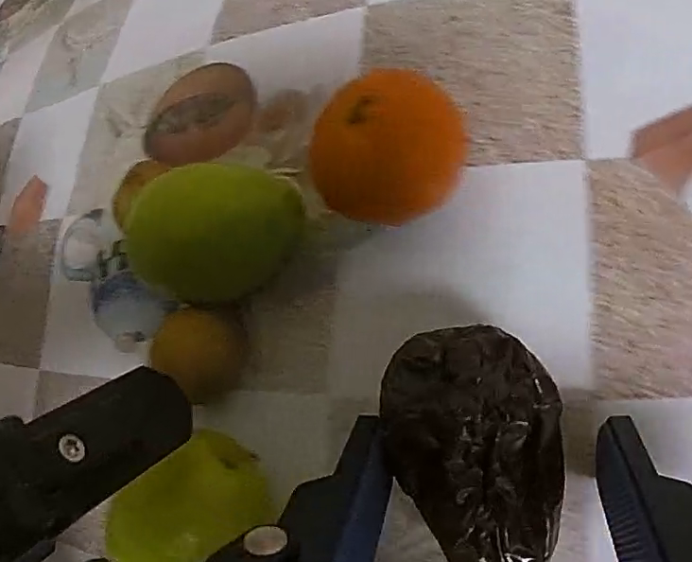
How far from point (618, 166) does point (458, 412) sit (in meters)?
0.077

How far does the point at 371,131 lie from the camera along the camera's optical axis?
0.420 feet

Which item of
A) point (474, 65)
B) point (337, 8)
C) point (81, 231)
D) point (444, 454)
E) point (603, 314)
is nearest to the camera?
point (444, 454)

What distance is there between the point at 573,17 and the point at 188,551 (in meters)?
0.170

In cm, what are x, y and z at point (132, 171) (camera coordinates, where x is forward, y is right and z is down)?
(17.9, -7.1, -3.4)

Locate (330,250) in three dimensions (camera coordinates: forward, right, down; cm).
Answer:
(16.1, -0.4, -0.8)

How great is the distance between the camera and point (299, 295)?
0.531 feet

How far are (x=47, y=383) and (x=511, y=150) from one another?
185 millimetres

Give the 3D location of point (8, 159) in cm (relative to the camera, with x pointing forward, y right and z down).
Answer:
(26.0, -17.8, -6.0)

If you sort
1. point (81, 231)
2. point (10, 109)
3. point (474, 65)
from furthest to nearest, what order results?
point (10, 109)
point (81, 231)
point (474, 65)

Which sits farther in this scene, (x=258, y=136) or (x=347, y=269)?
(x=258, y=136)

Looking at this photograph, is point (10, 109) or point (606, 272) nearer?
point (606, 272)

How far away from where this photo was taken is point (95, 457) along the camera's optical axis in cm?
9.4

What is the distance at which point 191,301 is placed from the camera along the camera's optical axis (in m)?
0.158

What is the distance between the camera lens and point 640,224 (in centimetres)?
12.6

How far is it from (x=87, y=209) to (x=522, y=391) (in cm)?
18.4

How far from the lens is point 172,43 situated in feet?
0.721

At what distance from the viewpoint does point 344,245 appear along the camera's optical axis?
0.525 ft

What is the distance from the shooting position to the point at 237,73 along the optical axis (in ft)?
0.642

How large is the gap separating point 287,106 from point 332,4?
0.133 ft

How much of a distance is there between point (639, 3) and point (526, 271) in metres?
0.086

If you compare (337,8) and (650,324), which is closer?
(650,324)

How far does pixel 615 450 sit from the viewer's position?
0.095 m
